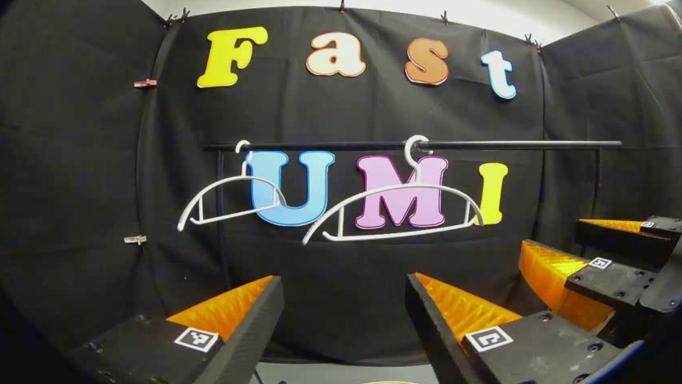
[request] Camera-to-point at <284, 173> range in centimeters? Use a full sentence.
[reply] Relative to the camera, the point at <284, 173> sits at a depth of 90.5 centimetres.
[request] What depth does the camera see the point at <316, 181> at in centimeters? Use a full sentence.
[reply] The range from the camera to the point at <316, 181> is 90.2 centimetres.
[request] Are the camera and the point at <409, 71> more than 200 centimetres apart? Reply YES or NO.
[reply] NO
[request] Quick one: depth of the point at <309, 223> in centimeters? Use a full sentence.
[reply] The camera depth at the point at <309, 223> is 91.4 centimetres.
